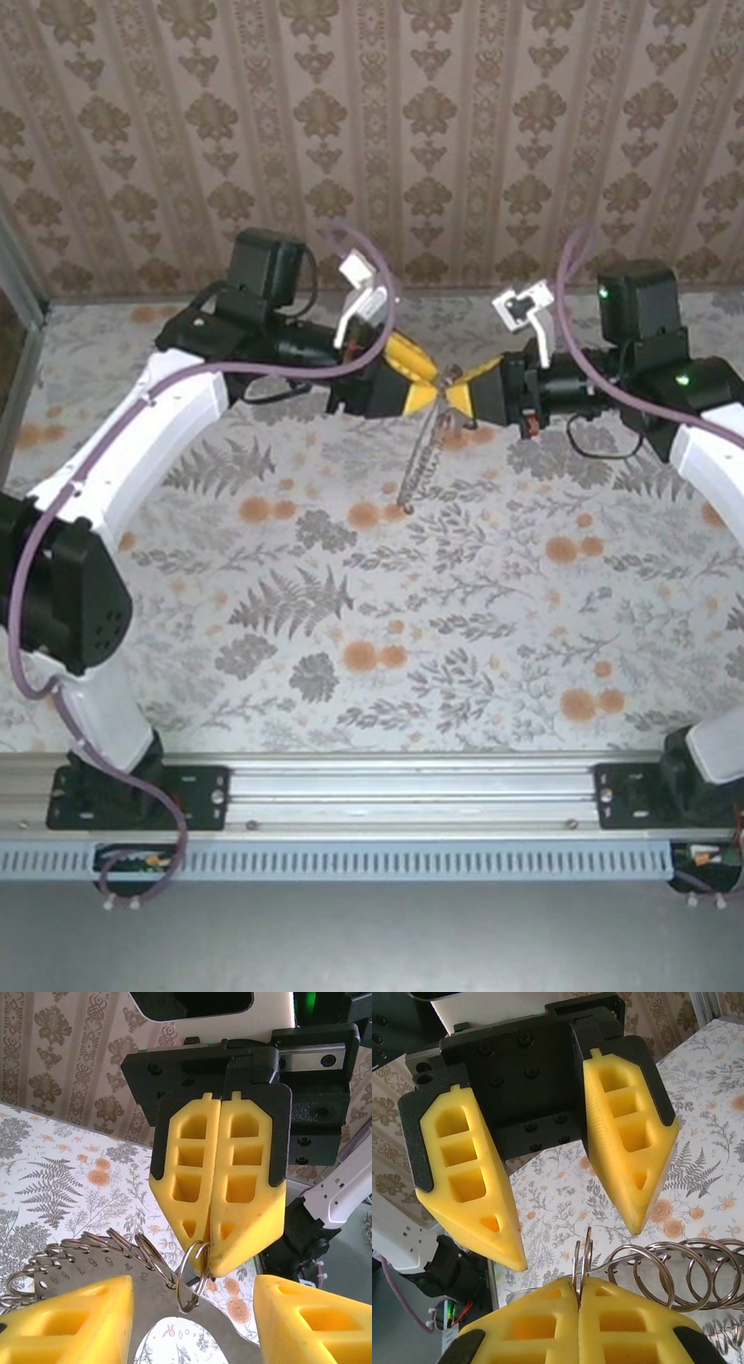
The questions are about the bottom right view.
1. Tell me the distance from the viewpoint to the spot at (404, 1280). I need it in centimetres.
About 76.0cm.
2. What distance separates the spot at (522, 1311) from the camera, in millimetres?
About 71mm.
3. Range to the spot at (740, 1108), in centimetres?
About 48.7cm.
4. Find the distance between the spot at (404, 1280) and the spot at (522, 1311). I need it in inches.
About 32.0in.
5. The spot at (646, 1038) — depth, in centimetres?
About 73.5cm.
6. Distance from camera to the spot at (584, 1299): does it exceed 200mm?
No.
